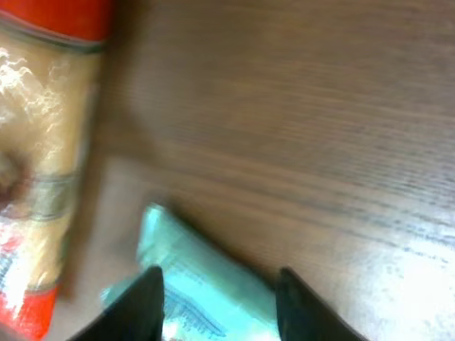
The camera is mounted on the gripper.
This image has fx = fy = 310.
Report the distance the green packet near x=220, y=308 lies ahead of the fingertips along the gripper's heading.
2.1 in

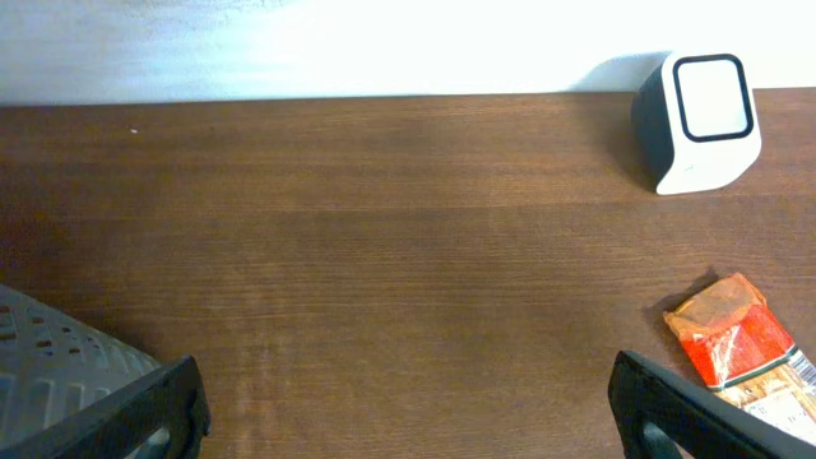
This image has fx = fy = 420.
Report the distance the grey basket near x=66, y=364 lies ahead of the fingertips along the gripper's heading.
3.6 in

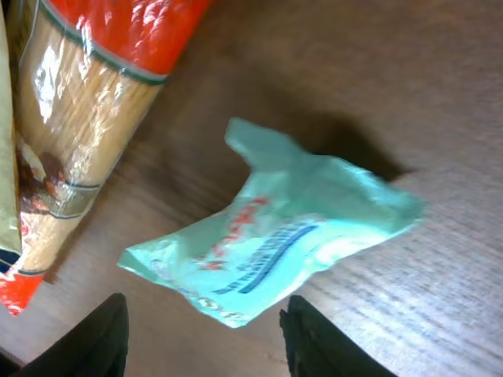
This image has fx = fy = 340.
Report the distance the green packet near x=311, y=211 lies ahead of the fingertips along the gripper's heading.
1.3 in

